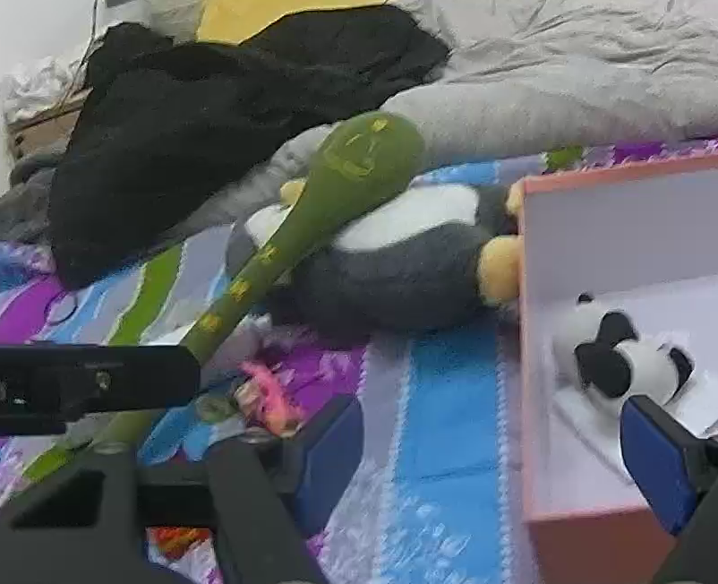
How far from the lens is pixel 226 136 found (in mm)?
807

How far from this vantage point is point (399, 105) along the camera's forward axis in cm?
82.1

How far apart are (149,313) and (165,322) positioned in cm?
3.8

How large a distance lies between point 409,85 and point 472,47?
0.648ft

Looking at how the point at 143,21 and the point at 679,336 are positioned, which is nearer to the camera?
the point at 679,336

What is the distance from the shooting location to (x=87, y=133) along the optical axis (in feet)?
2.955

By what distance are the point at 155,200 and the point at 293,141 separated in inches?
7.53

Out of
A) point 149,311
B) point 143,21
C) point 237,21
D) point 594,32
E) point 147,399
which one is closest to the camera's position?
point 147,399

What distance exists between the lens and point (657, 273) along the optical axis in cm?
54.3

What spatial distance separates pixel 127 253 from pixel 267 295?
32.2 cm

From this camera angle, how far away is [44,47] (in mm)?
2020

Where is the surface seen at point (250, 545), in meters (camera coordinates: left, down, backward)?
(0.014, 0.031, -0.077)

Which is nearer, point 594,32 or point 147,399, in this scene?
point 147,399

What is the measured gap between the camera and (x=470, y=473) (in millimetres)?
436

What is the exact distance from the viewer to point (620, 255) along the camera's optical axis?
540mm

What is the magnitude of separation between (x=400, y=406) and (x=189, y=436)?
0.601 feet

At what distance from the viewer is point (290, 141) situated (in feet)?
2.731

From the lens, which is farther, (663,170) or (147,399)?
(663,170)

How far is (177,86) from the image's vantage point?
841mm

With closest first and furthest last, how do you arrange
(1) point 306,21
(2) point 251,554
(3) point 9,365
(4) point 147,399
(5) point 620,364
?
1. (2) point 251,554
2. (3) point 9,365
3. (4) point 147,399
4. (5) point 620,364
5. (1) point 306,21

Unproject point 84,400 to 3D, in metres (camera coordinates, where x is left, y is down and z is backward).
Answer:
(0.074, 0.029, -0.164)

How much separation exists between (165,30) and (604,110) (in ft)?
5.804

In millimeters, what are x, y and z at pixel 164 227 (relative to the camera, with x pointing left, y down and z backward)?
(254, -80, -834)
